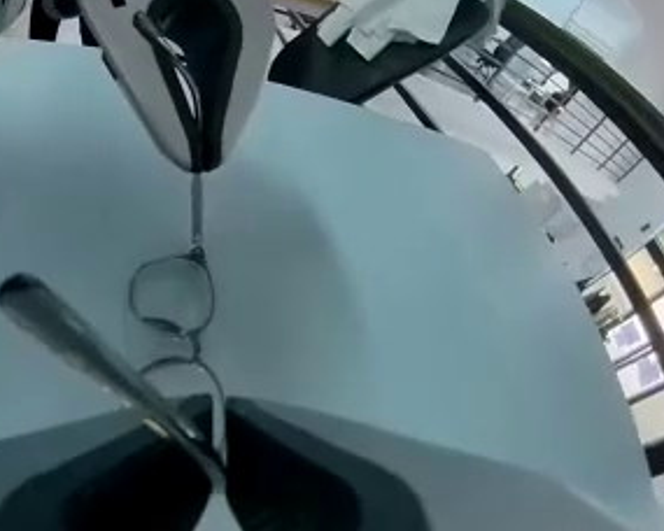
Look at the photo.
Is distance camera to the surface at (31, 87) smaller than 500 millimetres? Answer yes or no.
Yes.
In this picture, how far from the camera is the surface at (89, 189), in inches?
About 8.2 inches.
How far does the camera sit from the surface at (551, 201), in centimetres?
About 519.9 centimetres.
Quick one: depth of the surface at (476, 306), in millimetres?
About 369 millimetres.
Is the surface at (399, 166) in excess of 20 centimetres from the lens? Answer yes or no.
Yes.
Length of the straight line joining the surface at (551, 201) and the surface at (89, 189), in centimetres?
About 616.1 centimetres.
